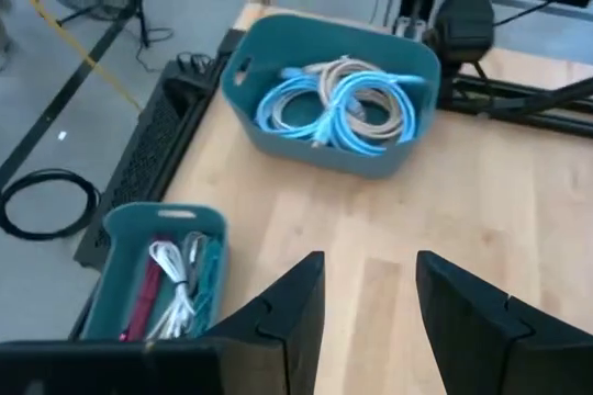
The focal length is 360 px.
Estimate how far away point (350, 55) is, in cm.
55.3
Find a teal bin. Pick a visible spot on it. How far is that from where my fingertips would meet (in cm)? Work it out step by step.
Where the fingertips would meet: at (369, 263), depth ≈ 11.0 cm
Teal bin: at (288, 40), depth ≈ 55.1 cm
Ahead = object depth − fingertip depth = 55.1 − 11.0 = 44.1 cm
Right of the fingertips ≈ -8.5 cm
Down from the fingertips ≈ -27.0 cm
Distance = √(ahead² + right² + down²) = √(44.1² + (-8.5)² + (-27.0)²) = 52.4 cm
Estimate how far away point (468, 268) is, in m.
0.48
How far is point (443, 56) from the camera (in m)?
0.51
